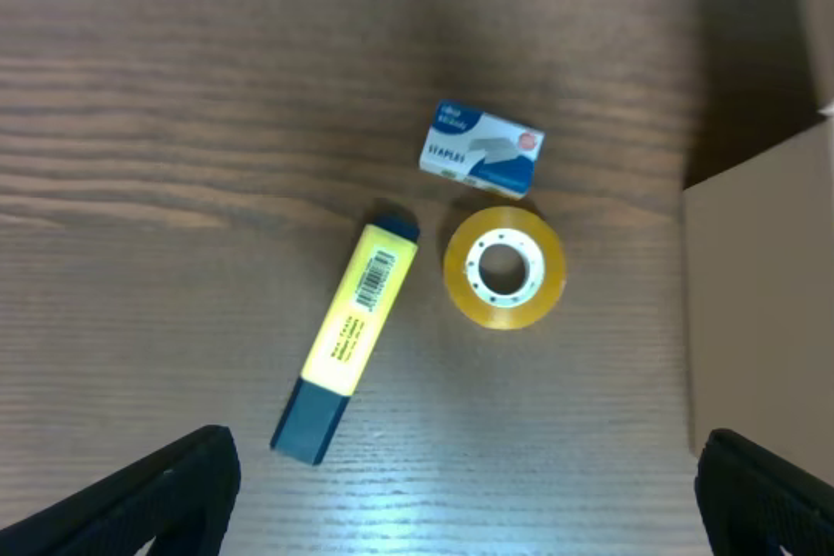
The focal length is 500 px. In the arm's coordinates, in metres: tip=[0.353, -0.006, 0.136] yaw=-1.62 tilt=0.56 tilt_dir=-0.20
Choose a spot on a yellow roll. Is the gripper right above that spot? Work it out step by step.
Yellow roll: pixel (510, 226)
Spot straight below the gripper: (433, 376)
Error right in the picture ≈ 0.034 m
Error up in the picture ≈ 0.069 m
Picture right, in the arm's axes = (cos(yaw), sin(yaw)) = (cos(-1.62), sin(-1.62)) = (-0.049, -0.999)
Picture up, in the arm's axes = (-sin(yaw), cos(yaw)) = (0.999, -0.049)
Move = error right × picture right + error up × picture up = 0.034 × (-0.049, -0.999) + 0.069 × (0.999, -0.049) = (0.067, -0.037) m
New position = tip + move = (0.353, -0.006) + (0.067, -0.037) = (0.420, -0.043) m
Distance to move = √(0.067² + (-0.037)²) = 0.077 m
Lined up (within 0.02 m)? 0.077 ≥ 0.02, so no
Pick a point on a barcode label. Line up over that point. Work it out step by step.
Barcode label: pixel (383, 260)
Spot straight below the gripper: (433, 376)
Error right in the picture ≈ -0.024 m
Error up in the picture ≈ 0.053 m
Picture right, in the arm's axes = (cos(yaw), sin(yaw)) = (cos(-1.62), sin(-1.62)) = (-0.049, -0.999)
Picture up, in the arm's axes = (-sin(yaw), cos(yaw)) = (0.999, -0.049)
Move = error right × picture right + error up × picture up = -0.024 × (-0.049, -0.999) + 0.053 × (0.999, -0.049) = (0.054, 0.021) m
New position = tip + move = (0.353, -0.006) + (0.054, 0.021) = (0.407, 0.015) m
Distance to move = √(0.054² + 0.021²) = 0.058 m
Lined up before the move (within 0.02 m)? 0.058 ≥ 0.02, so no
